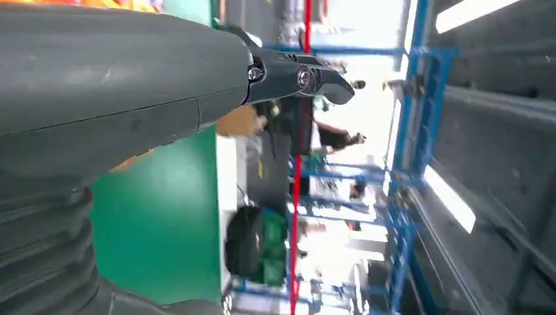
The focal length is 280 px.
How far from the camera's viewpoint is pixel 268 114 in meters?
0.850

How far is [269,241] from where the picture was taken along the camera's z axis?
10.027ft
